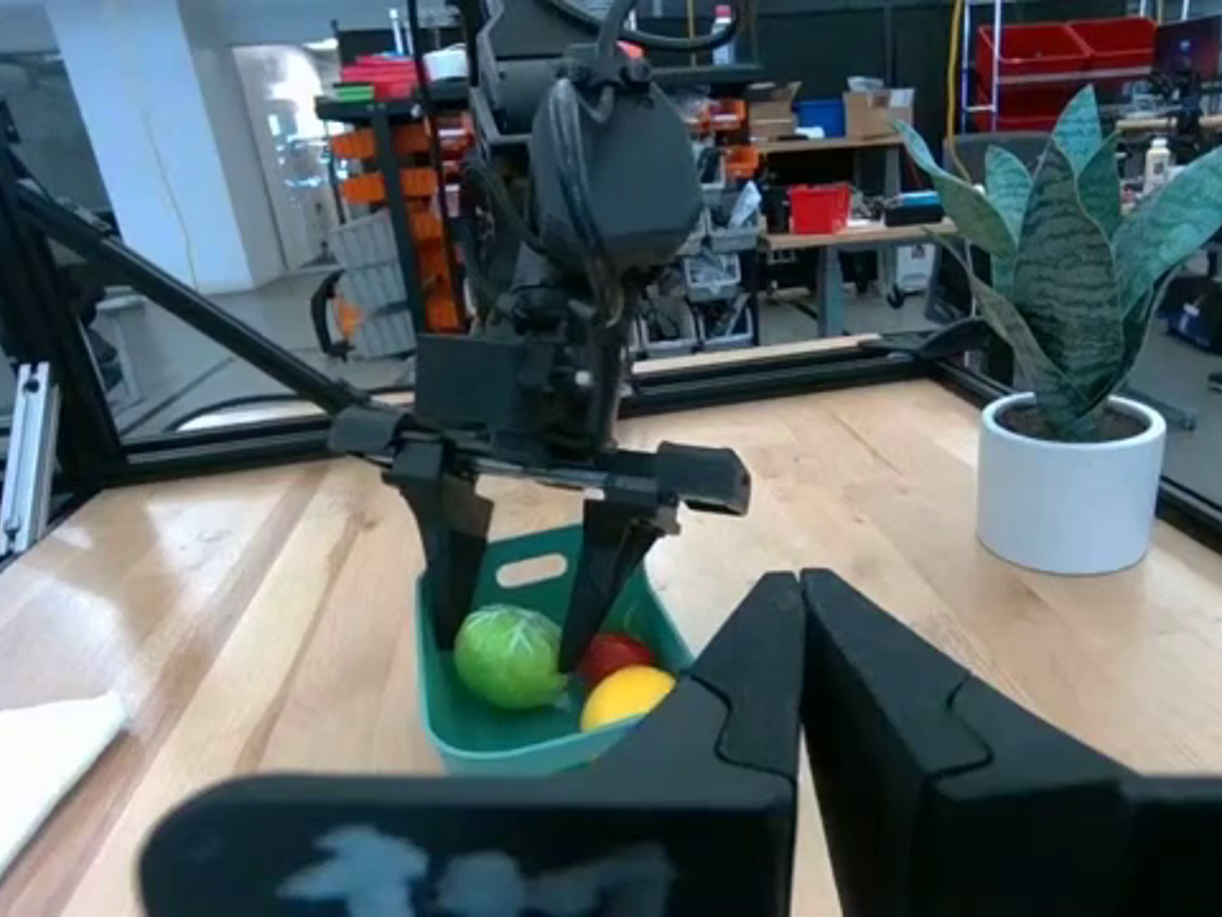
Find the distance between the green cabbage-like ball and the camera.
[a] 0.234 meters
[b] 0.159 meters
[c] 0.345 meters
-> [c] 0.345 meters
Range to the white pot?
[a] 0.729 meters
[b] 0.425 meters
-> [b] 0.425 meters
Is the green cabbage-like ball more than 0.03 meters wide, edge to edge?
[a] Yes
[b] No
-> [a] Yes
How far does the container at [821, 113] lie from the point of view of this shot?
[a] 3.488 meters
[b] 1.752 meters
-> [a] 3.488 meters
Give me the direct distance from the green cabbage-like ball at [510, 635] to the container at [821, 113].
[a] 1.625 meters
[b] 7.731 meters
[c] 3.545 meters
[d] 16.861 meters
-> [c] 3.545 meters
